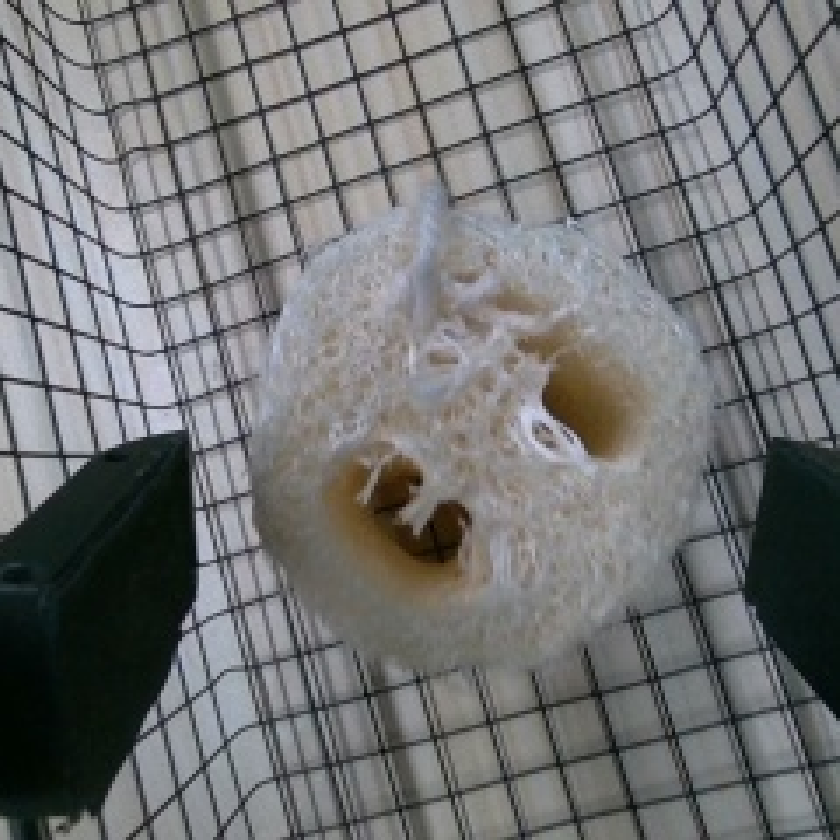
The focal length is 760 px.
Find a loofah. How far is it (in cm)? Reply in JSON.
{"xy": [477, 446], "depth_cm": 9.8}
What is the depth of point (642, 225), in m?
0.18
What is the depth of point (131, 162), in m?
0.20
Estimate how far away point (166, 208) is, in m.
0.19
